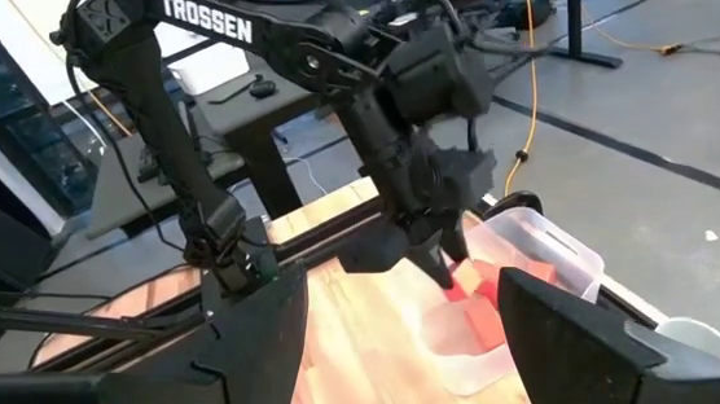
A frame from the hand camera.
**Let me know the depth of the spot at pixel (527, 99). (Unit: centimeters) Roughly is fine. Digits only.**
296

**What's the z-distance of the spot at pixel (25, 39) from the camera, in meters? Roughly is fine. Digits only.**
2.41

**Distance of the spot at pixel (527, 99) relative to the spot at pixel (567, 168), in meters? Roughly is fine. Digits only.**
0.97

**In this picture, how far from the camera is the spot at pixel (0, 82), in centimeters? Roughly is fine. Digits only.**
284

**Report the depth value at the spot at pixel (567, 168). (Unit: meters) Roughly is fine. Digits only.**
2.17

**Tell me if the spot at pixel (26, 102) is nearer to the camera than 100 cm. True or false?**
False

